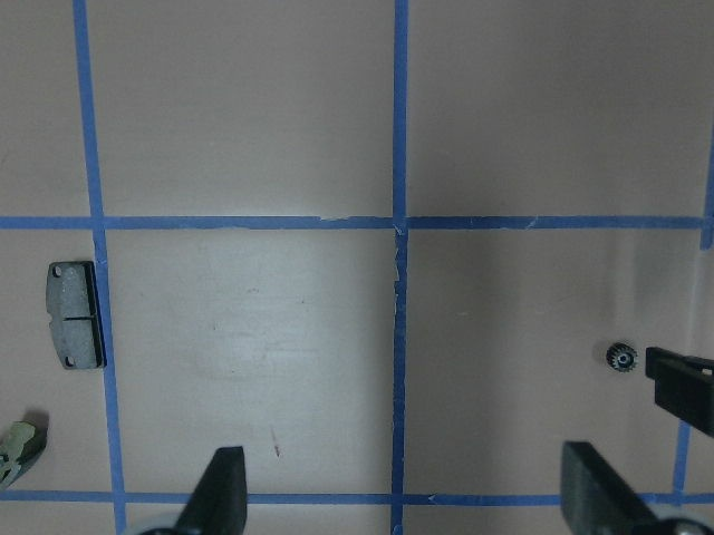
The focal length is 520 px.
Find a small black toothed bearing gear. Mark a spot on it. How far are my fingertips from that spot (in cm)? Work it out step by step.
Where the fingertips would meet: at (400, 455), depth ≈ 16.0 cm
Small black toothed bearing gear: at (620, 356), depth ≈ 41.7 cm
Ahead = object depth − fingertip depth = 41.7 − 16.0 = 25.7 cm
Right of the fingertips ≈ 19.8 cm
Down from the fingertips ≈ 1.2 cm
Straight-line distance = √(ahead² + right² + down²) = √(25.7² + 19.8² + 1.2²) = 32.5 cm
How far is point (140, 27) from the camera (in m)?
0.388
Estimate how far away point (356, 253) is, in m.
0.414
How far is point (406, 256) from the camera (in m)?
0.414
